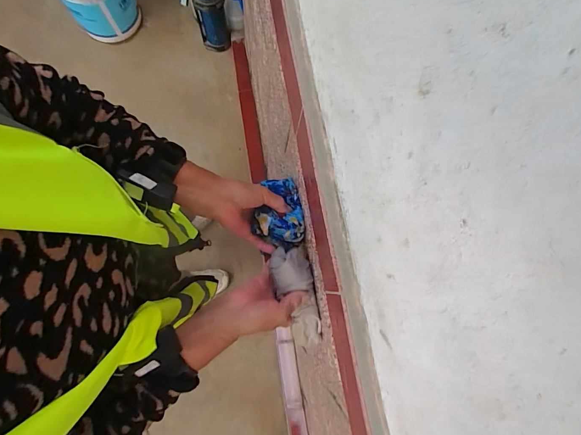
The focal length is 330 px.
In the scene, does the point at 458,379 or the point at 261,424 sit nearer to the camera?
the point at 458,379

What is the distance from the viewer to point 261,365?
3.973ft

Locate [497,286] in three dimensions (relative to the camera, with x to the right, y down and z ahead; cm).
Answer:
(8.0, 2.7, 13.0)

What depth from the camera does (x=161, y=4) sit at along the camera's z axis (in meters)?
1.50

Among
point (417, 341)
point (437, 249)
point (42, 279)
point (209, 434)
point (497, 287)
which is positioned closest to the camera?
point (497, 287)

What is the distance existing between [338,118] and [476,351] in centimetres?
20.8

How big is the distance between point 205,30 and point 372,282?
158.0 centimetres

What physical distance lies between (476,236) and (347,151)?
0.529 feet

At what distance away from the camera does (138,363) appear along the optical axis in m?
0.35

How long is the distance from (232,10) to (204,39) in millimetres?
186

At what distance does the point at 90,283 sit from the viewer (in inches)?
11.11

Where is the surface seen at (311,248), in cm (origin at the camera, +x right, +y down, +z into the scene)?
(2.9, 4.4, 46.6)

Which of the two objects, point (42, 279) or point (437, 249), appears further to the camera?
point (42, 279)

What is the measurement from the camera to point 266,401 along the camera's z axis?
1179 millimetres

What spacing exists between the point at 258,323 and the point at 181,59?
1489mm

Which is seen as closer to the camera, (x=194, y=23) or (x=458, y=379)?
(x=458, y=379)

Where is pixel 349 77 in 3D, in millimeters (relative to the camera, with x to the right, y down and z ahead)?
(44, -106, 247)

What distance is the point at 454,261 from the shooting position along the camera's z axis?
6.07 inches

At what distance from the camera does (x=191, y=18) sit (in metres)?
1.50

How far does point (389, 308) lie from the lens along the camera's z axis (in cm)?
24.1

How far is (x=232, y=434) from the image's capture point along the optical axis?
3.825ft

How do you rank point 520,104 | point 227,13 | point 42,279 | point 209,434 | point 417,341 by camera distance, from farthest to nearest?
point 227,13 → point 209,434 → point 42,279 → point 417,341 → point 520,104

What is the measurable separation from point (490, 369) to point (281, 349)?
1166mm
